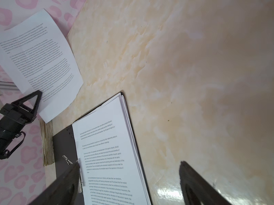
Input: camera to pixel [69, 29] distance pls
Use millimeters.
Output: approx. 412 millimeters
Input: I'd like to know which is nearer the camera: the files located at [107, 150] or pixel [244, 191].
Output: pixel [244, 191]
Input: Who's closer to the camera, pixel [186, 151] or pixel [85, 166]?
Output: pixel [186, 151]
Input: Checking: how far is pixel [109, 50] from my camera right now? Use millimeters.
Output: approx. 256 millimeters
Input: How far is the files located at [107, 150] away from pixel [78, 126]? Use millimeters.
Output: approx. 127 millimeters
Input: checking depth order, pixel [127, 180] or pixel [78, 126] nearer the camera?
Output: pixel [127, 180]
